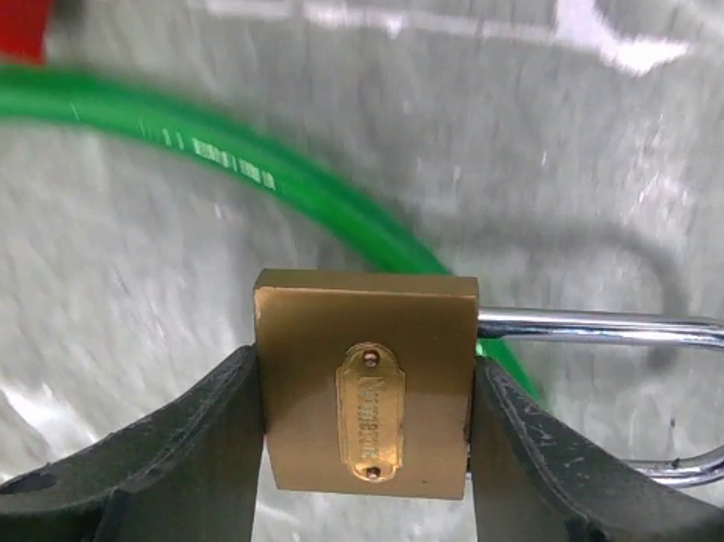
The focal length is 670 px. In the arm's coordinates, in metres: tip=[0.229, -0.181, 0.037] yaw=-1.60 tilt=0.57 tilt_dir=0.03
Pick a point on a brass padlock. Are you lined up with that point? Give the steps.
Brass padlock: pixel (364, 336)
Where the gripper would land: (374, 368)
Offset right in the picture ~ -0.001 m
Offset up in the picture ~ 0.013 m
Picture right, in the arm's axes = (cos(yaw), sin(yaw)) = (cos(-1.60), sin(-1.60)) = (-0.029, -1.000)
Picture up, in the arm's axes = (-sin(yaw), cos(yaw)) = (1.000, -0.029)
Move = offset right * picture right + offset up * picture up = -0.001 * (-0.029, -1.000) + 0.013 * (1.000, -0.029) = (0.013, 0.001) m
Target = tip + move = (0.229, -0.181) + (0.013, 0.001) = (0.242, -0.180) m
Distance to move = sqrt(0.013**2 + 0.001**2) = 0.013 m
Lined up (within 0.02 m)? 0.013 < 0.02, so yes
